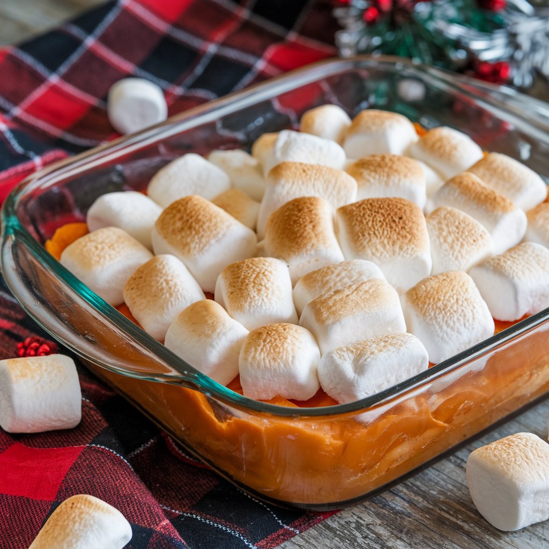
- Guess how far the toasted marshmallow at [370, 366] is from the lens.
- 387 millimetres
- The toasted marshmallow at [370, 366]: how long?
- 34 millimetres
